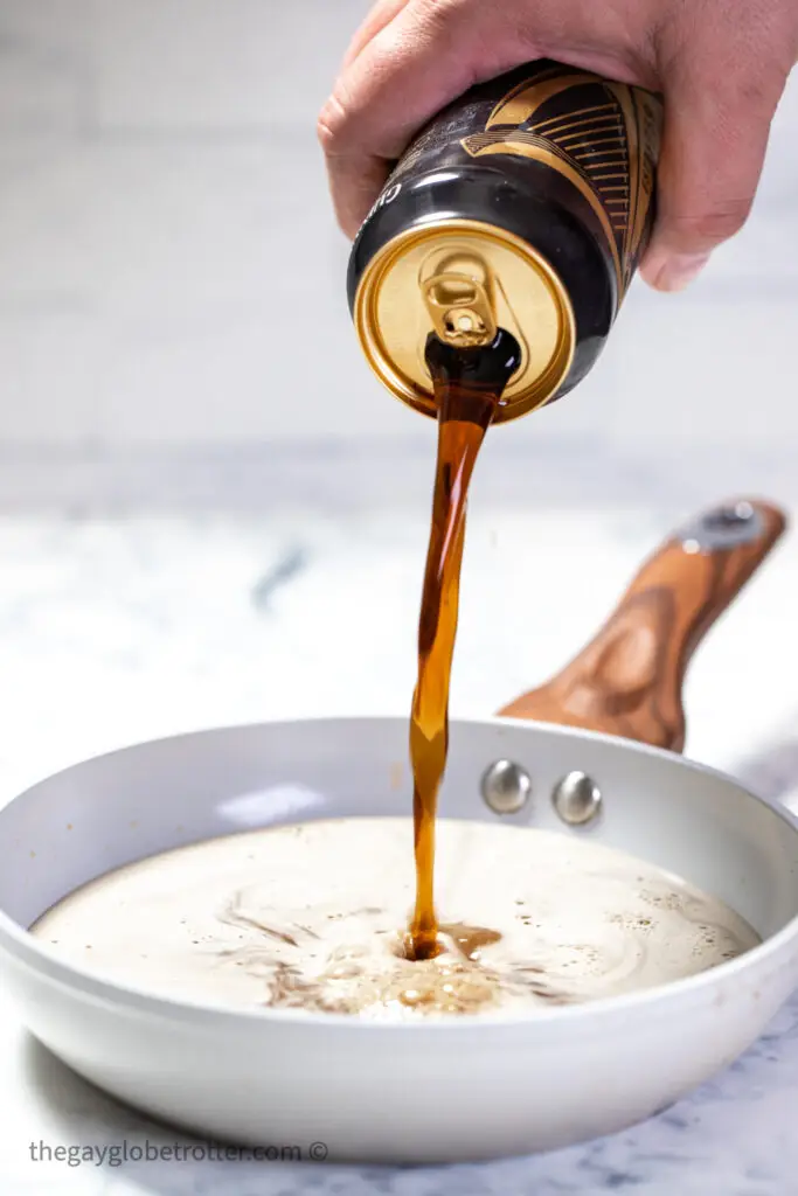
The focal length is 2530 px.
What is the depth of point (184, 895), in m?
0.67
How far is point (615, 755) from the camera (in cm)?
71.8
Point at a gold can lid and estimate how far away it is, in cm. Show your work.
Position in the image: (511, 307)
Endpoints: (358, 289), (576, 334)
Size in the image = sqrt((576 - 358)**2 + (334 - 289)**2) = 223 px
Actual size ~ 5.6 cm
Distance from the camera = focal length * actual size / size in the image = 2530 * 5.6 / 223 = 63.5 cm
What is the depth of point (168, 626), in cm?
97.9
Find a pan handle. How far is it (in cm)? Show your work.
Position in the image: (659, 631)
Endpoints: (578, 727), (764, 503)
Size in the image = sqrt((764 - 578)**2 + (727 - 503)**2) = 291 px
Actual size ~ 9.6 cm
Distance from the camera = focal length * actual size / size in the image = 2530 * 9.6 / 291 = 83.5 cm
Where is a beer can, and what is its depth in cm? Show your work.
Position in the image: (508, 233)
Endpoints: (390, 390), (624, 85)
Size in the image = sqrt((624 - 390)**2 + (390 - 85)**2) = 384 px
Actual size ~ 9.6 cm
Distance from the camera = focal length * actual size / size in the image = 2530 * 9.6 / 384 = 63.2 cm
